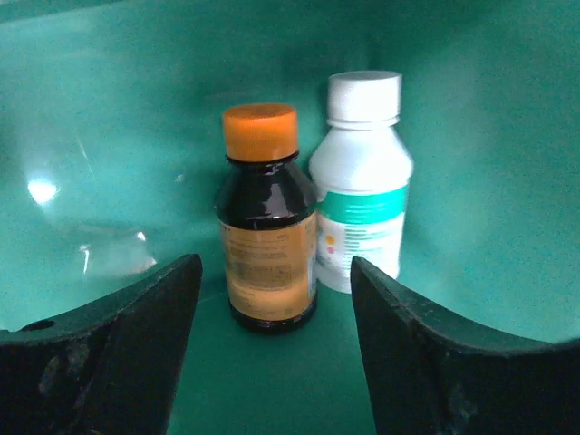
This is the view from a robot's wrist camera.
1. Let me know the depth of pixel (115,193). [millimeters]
155 mm
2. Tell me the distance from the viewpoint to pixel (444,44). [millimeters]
124 mm
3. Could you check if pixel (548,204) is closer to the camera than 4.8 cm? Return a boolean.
false
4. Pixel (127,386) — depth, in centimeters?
8.3 cm
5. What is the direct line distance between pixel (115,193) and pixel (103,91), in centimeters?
4.3 cm
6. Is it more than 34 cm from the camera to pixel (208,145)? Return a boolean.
false
